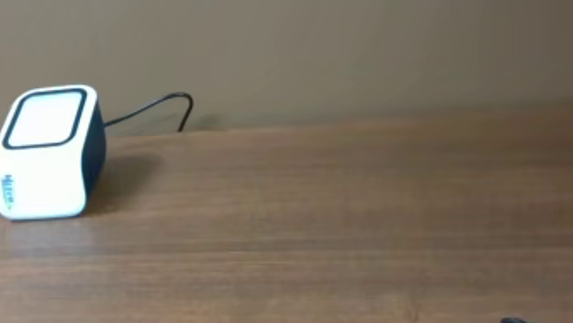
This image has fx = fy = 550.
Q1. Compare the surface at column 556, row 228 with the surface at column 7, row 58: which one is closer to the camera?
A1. The surface at column 556, row 228.

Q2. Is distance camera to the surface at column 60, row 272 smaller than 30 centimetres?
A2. No.

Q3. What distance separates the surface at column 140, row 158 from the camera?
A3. 58 centimetres.

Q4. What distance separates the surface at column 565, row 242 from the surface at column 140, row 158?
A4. 40 centimetres.

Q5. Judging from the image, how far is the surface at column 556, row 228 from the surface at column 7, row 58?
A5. 58 centimetres.

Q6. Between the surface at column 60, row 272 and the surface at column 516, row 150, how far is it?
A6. 42 centimetres.

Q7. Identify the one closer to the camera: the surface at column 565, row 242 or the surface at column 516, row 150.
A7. The surface at column 565, row 242.

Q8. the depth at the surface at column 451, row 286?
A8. 38 centimetres.

